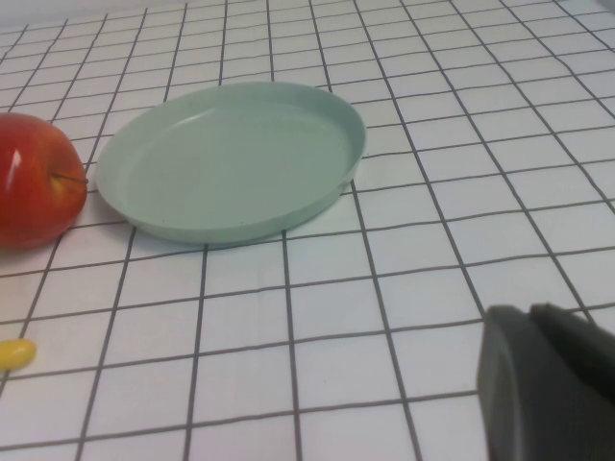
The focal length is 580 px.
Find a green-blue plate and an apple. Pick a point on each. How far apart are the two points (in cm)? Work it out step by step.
Green-blue plate: pixel (231, 158), depth ≈ 43.3 cm
Apple: pixel (34, 182), depth ≈ 34.3 cm
Offset across the image ≈ 10.7 cm
Depth offset = 43.3 - 34.3 = 9.0 cm
Distance = √(offset across the image² + depth offset²) = √(10.7² + 9.0²) = 14.0 cm
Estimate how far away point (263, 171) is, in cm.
41.7
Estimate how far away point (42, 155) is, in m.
0.348
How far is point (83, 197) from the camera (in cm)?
38.0
